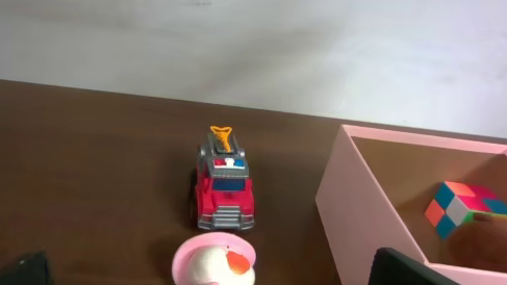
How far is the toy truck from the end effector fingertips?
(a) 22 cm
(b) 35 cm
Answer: a
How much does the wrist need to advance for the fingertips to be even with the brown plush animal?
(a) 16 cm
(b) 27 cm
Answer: a
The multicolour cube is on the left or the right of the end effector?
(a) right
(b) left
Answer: a
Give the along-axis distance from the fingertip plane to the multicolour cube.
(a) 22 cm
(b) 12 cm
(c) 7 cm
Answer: a
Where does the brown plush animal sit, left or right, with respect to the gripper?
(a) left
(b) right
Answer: b
